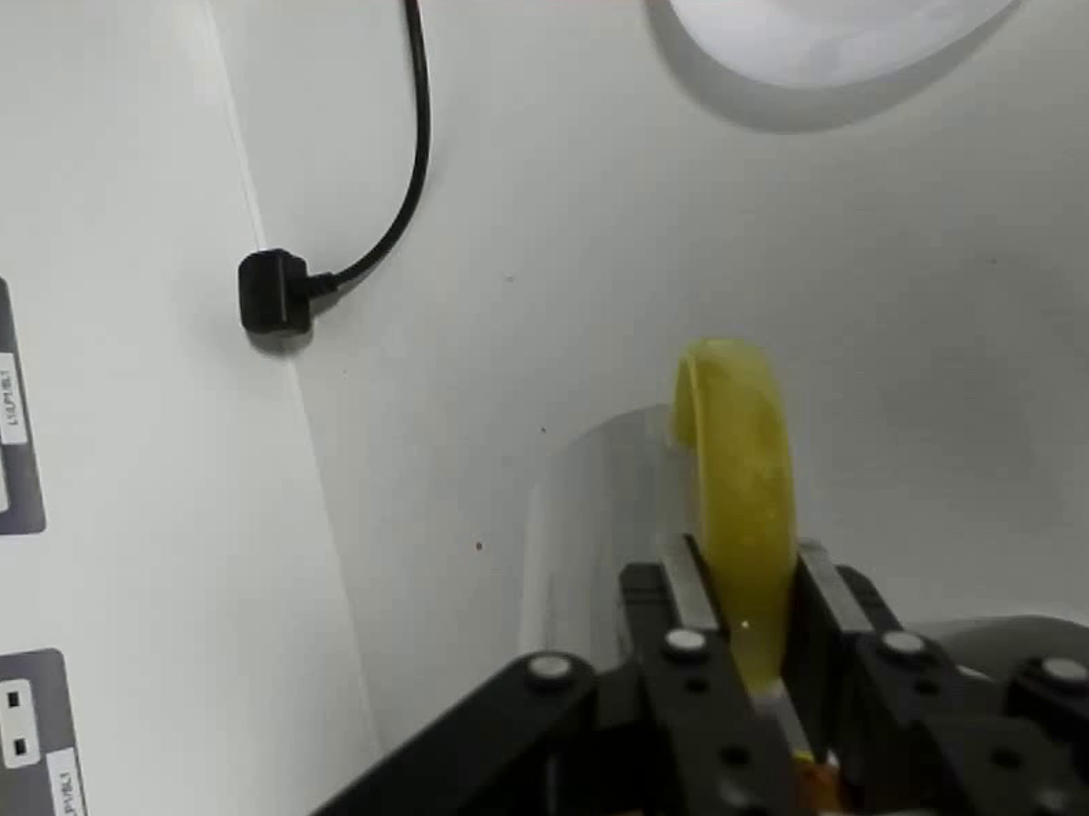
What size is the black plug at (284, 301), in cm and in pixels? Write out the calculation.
Physical size ~ 4.9 cm
Edges: (282, 335), (289, 253)
Size in the image = sqrt((289 - 282)**2 + (335 - 253)**2) = 82 px
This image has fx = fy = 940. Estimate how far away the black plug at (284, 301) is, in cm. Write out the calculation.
Depth = focal length * physical size / size in the image = 940 * 4.9 / 82 = 56.2 cm
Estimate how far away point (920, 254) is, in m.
0.336
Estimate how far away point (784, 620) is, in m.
0.157
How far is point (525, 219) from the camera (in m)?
0.468
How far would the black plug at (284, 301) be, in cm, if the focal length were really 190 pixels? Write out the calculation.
Depth = focal length * physical size / size in the image = 190 * 4.9 / 82 = 11.4 cm
